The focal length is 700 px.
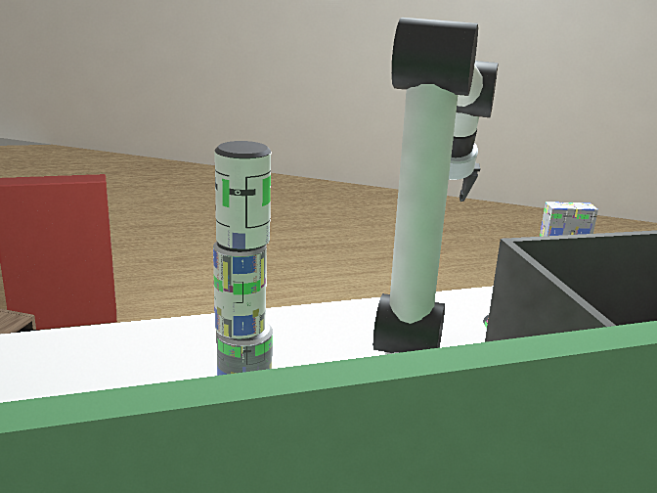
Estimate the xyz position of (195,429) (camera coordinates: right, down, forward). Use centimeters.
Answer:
(-5.4, 7.4, 28.4)

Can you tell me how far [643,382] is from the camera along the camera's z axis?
35.1cm

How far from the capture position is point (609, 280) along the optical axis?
112.4 centimetres

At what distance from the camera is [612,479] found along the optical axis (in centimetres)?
37.3

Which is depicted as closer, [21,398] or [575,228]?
[21,398]

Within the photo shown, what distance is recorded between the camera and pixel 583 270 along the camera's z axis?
43.42 inches

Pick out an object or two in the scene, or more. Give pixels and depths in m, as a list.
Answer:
- can [242,195]: 0.817 m

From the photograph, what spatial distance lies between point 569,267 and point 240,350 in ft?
1.78

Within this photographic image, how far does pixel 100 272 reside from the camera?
2.64 m

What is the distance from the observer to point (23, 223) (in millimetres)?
2493

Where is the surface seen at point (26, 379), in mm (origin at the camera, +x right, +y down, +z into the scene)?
(-446, 196, 1047)

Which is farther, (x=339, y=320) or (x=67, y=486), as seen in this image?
(x=339, y=320)

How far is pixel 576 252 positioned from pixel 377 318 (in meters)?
0.36

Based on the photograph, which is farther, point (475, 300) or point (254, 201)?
point (475, 300)

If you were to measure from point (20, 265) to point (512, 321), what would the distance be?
2.05 metres

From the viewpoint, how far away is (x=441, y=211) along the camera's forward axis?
34.83 inches

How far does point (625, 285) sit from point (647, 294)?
54 mm

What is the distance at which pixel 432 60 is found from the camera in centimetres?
78.2
